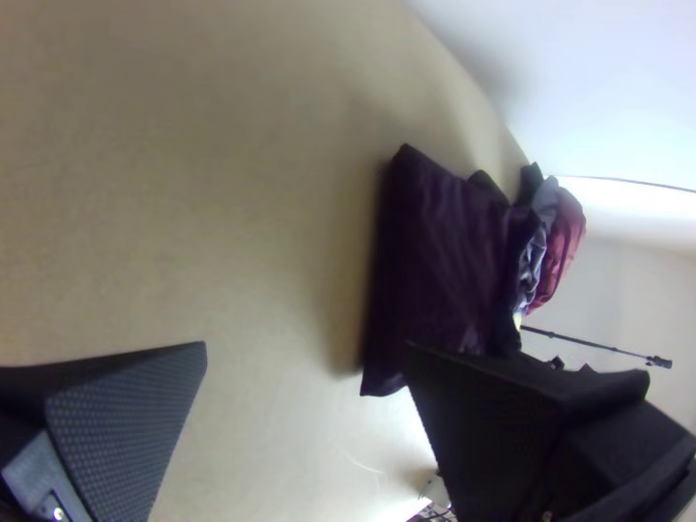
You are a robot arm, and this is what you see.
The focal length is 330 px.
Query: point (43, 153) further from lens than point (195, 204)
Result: No.
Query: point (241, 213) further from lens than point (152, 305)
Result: Yes.
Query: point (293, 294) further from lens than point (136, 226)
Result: Yes.
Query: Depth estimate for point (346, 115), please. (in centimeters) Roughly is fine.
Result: The depth at point (346, 115) is 25 cm.
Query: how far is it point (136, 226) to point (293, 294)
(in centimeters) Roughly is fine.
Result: The distance of point (136, 226) from point (293, 294) is about 12 cm.
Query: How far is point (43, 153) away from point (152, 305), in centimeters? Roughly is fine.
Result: A string stretched from point (43, 153) to point (152, 305) would measure 11 cm.
